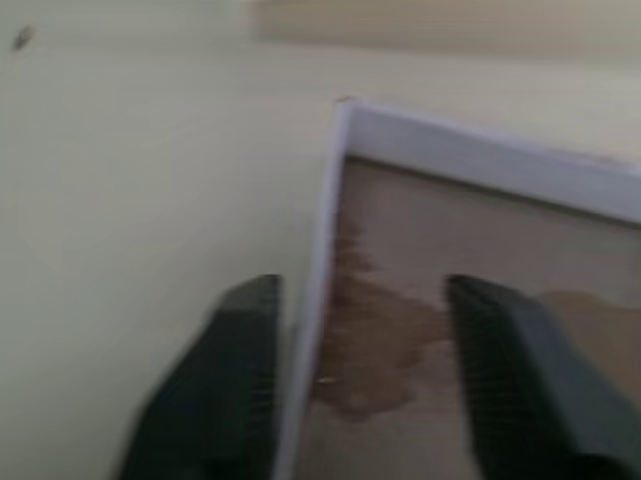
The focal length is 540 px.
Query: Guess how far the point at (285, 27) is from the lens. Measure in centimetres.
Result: 15.1 centimetres
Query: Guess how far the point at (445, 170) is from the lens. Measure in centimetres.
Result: 13.9 centimetres
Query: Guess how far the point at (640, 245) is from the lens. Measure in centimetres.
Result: 14.3 centimetres
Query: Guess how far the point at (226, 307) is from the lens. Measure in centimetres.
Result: 8.0 centimetres
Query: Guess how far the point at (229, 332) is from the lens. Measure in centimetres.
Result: 7.4 centimetres
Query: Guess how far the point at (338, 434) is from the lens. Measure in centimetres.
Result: 9.9 centimetres
